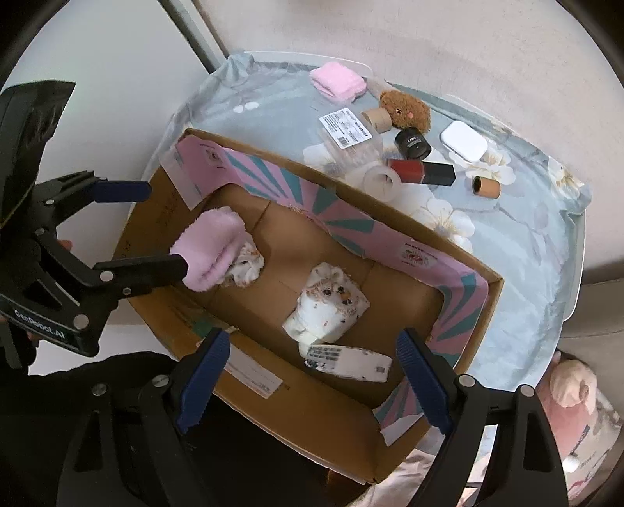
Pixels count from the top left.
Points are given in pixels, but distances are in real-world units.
d(the spot at [383, 198], the spot at [444, 386]) - 20.7 centimeters
the spot at [316, 137] depth estimate - 25.1 centimeters
closest between the spot at [444, 386] and the spot at [383, 198] - the spot at [444, 386]
